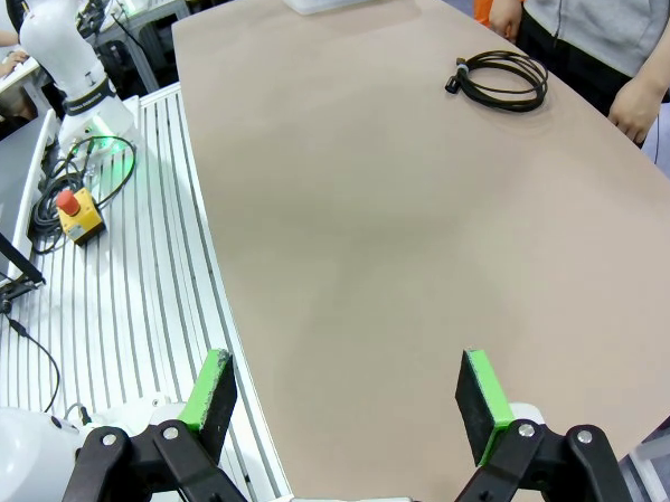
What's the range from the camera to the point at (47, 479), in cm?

23.1

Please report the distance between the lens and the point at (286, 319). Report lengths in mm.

388

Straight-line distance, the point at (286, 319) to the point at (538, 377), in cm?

24.5

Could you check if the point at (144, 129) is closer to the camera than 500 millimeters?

no

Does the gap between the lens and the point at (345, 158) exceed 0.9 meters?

no

